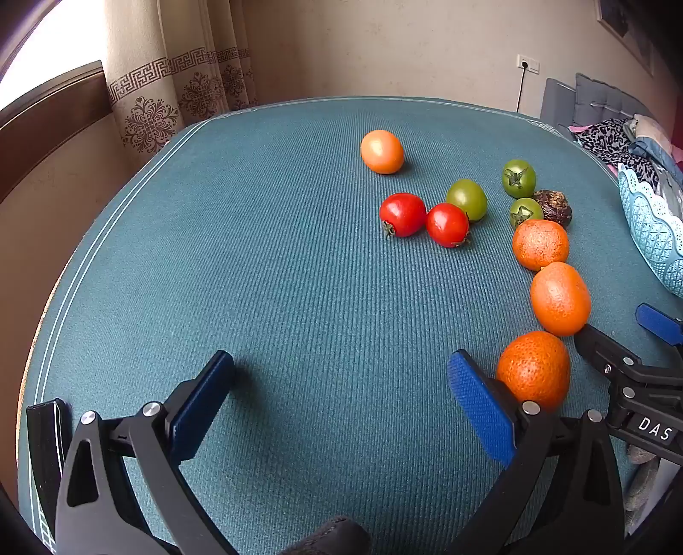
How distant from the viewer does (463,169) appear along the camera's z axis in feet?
0.709

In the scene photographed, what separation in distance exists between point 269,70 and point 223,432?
1.466 meters

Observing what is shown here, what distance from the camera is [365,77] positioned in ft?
3.417

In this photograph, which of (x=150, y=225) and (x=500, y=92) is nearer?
(x=150, y=225)

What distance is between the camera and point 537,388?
0.072 m

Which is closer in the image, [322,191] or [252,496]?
[252,496]

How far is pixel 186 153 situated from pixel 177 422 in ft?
1.101

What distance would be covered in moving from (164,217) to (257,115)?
0.263 metres

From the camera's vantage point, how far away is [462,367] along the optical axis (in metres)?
0.092

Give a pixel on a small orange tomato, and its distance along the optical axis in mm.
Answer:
(381, 151), 190 mm

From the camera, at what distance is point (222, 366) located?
9.8 centimetres

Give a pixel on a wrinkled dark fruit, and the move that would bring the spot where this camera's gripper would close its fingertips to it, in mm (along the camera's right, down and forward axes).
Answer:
[554, 206], offset (172, -93, 20)

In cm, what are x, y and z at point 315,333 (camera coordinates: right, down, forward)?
(-1.1, 2.5, 12.3)

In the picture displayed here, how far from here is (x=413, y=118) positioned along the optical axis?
0.312m

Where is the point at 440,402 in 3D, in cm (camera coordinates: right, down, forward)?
(4.4, 5.3, 9.9)

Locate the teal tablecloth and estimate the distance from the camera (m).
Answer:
(256, 277), 0.145 m

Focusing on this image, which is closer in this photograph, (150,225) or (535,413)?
(535,413)

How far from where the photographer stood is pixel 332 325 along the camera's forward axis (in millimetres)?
125

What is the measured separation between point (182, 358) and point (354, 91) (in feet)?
4.693

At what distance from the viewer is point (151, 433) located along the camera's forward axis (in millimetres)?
50
